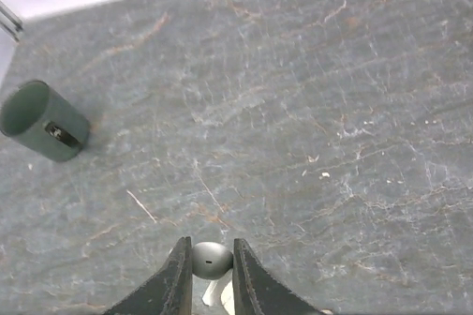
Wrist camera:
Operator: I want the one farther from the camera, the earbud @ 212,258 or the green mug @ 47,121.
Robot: The green mug.
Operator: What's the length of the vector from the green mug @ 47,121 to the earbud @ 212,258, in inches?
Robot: 16.2 in.
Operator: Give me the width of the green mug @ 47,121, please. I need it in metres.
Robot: 0.085 m.
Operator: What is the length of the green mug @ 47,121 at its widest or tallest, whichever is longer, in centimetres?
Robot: 12.0 cm.
